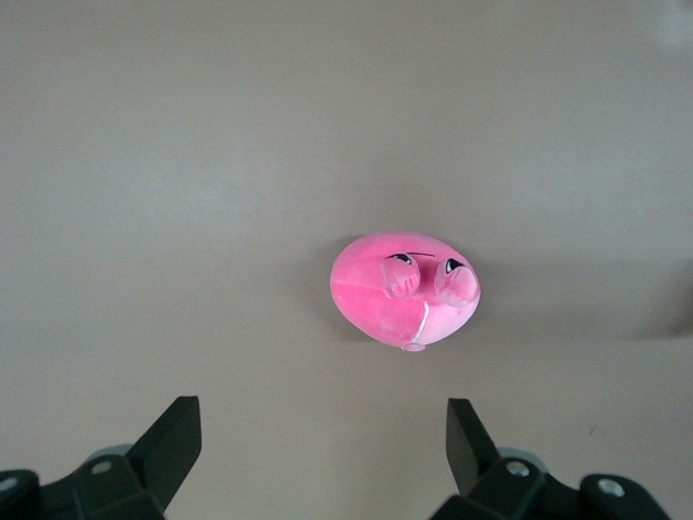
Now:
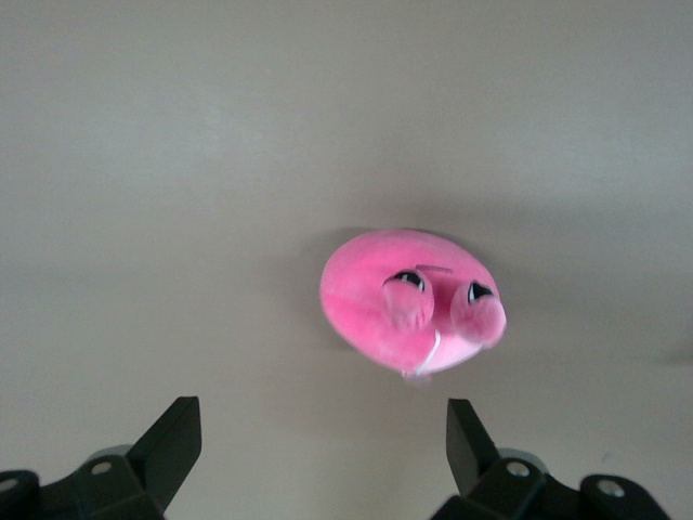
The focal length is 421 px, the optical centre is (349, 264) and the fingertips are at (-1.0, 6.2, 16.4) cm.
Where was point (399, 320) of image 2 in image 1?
[392, 288]
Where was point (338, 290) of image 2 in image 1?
[345, 280]
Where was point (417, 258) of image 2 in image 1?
[406, 247]
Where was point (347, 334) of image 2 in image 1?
[353, 317]
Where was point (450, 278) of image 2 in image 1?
[433, 260]
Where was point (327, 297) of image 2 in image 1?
[336, 287]
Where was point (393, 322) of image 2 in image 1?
[389, 294]
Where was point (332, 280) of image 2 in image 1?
[340, 272]
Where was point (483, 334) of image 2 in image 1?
[459, 295]
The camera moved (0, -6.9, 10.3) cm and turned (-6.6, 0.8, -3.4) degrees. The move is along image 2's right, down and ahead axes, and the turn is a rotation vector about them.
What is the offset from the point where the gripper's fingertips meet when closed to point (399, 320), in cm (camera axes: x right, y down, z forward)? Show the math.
Match in image 1: (392, 288)
Lens distortion: small
With the camera's turn undone = (392, 288) rotated by (6.6, -0.8, 3.4) degrees = (386, 242)
Disparity in y = 242 - 320 = -78 px
Pixels from centre = 242 - 264 = -22 px
Depth = (focal length * move down - pixels from centre * move ahead) / disparity = (421 * (-6.9) - (-22) * 10.3) / (-78) = (-2904.9 - (-226.6)) / (-78) = -2678.3 / (-78) = 34.3 cm
Right of the camera = (x - centre x) * depth / focal length = (399 - 349) * 34.3 / 421 = 4.1 cm
Down from the camera = (y - centre y) * depth / focal length = (320 - 264) * 34.3 / 421 = 4.6 cm
From the fingertips = (right, down, depth) - fingertips = (4.1, 4.6, 34.3) - (-1.0, 6.2, 16.4) = (5.1, -1.6, 17.9) cm
Is that point where the fingertips would close? no
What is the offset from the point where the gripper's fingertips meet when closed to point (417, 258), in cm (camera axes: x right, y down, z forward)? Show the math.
Match in image 1: (406, 247)
Lens distortion: small
With the camera's turn undone = (406, 247) rotated by (6.6, -0.8, 3.4) degrees = (403, 201)
Disparity in y = 201 - 258 = -57 px
Pixels from centre = 201 - 264 = -63 px
Depth = (focal length * move down - pixels from centre * move ahead) / disparity = (421 * (-6.9) - (-63) * 10.3) / (-57) = (-2904.9 - (-648.9)) / (-57) = -2256 / (-57) = 39.6 cm
Right of the camera = (x - centre x) * depth / focal length = (417 - 349) * 39.6 / 421 = 6.4 cm
Down from the camera = (y - centre y) * depth / focal length = (258 - 264) * 39.6 / 421 = -0.6 cm
From the fingertips = (right, down, depth) - fingertips = (6.4, -0.6, 39.6) - (-1.0, 6.2, 16.4) = (7.4, -6.8, 23.2) cm
Is that point where the fingertips would close? no
